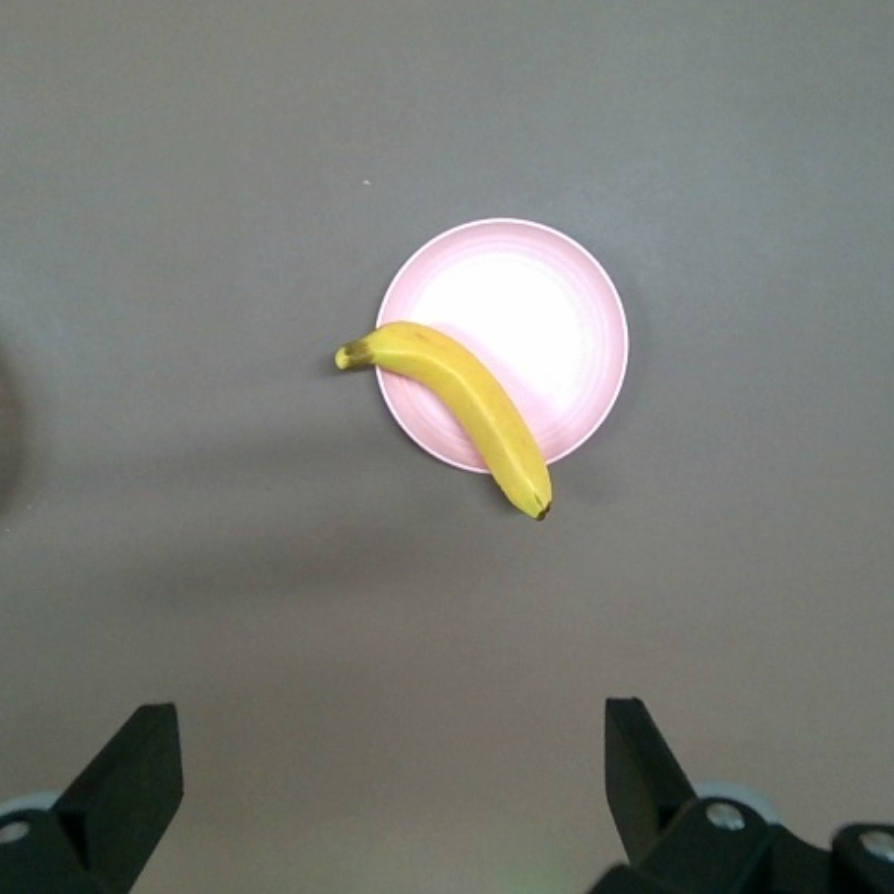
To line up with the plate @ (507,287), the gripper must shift right.
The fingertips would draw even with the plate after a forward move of 42 cm.
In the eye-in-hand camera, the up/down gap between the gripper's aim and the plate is 14 cm up.
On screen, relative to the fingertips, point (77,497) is higher.
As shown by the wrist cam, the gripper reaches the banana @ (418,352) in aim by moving up.
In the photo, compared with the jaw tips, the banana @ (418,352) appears higher.
